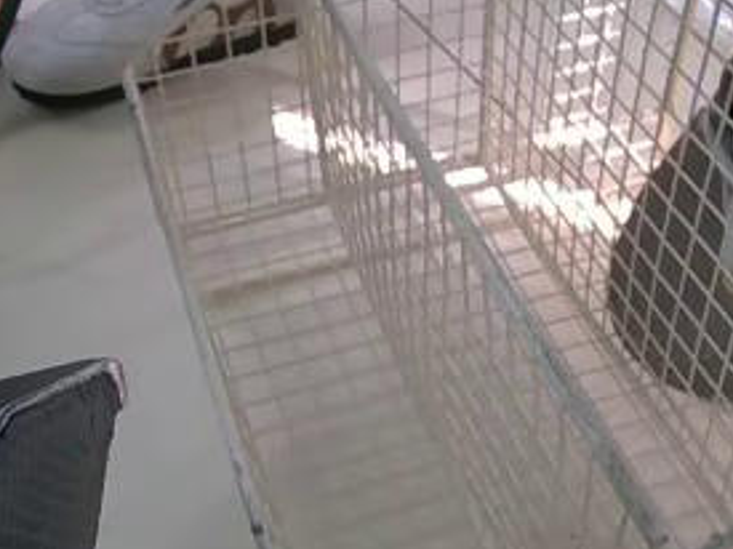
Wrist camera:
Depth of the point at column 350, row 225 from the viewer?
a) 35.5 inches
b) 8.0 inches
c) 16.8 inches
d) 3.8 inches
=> c
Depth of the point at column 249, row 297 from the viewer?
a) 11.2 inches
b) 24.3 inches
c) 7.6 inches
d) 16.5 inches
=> d
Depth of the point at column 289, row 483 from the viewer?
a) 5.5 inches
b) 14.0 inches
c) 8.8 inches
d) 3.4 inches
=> b
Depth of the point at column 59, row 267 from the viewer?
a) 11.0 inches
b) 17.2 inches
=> b
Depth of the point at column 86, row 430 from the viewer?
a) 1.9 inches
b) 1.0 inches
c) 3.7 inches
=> c
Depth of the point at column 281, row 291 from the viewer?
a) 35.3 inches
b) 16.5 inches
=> b
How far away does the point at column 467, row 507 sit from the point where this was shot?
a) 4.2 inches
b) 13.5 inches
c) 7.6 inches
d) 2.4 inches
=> b
